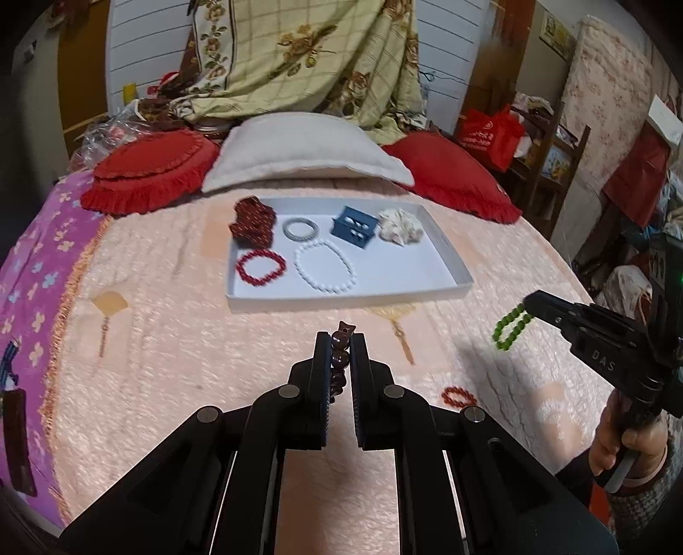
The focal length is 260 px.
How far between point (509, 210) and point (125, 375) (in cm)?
85.0

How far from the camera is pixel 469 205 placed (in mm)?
560

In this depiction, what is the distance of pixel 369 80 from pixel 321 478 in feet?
3.77

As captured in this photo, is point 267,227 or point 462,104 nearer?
point 267,227

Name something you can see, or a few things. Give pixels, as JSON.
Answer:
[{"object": "brown bead bracelet", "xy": [339, 363]}]

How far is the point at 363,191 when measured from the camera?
53.8cm

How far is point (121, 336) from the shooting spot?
0.24 meters

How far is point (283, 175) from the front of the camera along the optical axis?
485mm

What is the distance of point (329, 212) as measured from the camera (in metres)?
0.45

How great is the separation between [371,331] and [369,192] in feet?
1.11

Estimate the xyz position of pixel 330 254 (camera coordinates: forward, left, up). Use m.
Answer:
(0.386, 0.011, 0.038)

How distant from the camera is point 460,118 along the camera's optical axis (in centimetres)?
113.0

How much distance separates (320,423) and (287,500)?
19.1cm

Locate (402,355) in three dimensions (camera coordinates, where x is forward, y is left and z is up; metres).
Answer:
(0.292, -0.075, -0.088)

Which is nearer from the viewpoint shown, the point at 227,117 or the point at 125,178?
the point at 125,178

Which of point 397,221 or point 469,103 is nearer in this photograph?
point 397,221

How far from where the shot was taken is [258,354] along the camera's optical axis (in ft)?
0.87

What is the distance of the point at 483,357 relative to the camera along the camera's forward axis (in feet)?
0.99
